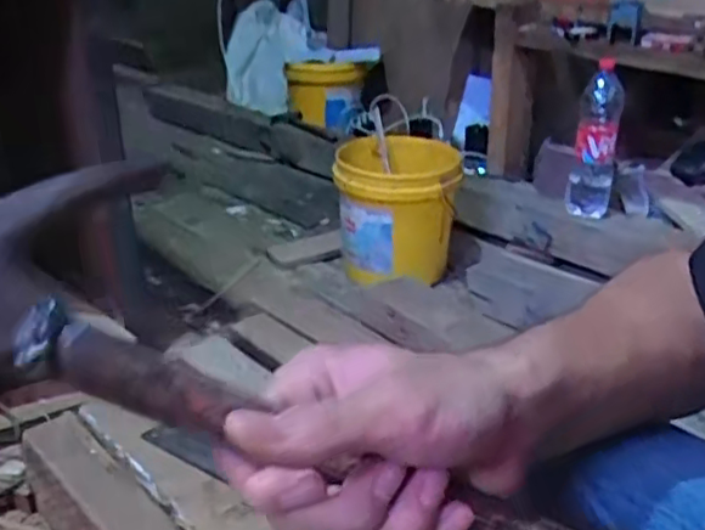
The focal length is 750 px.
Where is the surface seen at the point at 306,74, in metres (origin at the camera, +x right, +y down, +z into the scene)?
(-0.145, -0.604, 2.389)

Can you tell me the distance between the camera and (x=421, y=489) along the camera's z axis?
255 mm

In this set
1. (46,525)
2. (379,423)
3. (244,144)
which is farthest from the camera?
(244,144)

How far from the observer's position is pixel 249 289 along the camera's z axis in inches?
61.58

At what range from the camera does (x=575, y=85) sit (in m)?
1.730

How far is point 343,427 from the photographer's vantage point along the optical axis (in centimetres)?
22.6

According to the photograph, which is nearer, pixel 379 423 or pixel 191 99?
pixel 379 423

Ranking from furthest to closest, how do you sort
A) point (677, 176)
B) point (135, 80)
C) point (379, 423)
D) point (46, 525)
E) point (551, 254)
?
point (135, 80)
point (677, 176)
point (551, 254)
point (46, 525)
point (379, 423)

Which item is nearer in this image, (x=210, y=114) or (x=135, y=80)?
(x=210, y=114)

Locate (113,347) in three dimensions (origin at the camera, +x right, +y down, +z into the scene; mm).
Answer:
(-75, 26, 237)

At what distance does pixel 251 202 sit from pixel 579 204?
0.882 m

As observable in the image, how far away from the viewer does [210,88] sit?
2619mm

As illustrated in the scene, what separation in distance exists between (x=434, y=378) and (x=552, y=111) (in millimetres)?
1602

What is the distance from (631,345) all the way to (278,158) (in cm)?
188.7

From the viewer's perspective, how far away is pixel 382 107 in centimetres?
231.8

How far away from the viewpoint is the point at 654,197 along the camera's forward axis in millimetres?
1745

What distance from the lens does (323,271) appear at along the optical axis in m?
1.625

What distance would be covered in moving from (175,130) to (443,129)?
40.17 inches

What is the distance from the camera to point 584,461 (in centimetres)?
35.5

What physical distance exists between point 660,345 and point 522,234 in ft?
4.277

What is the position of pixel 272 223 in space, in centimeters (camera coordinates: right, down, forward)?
(-19.9, -10.5, 188.4)

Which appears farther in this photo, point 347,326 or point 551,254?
point 551,254

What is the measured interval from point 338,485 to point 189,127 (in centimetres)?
255.8
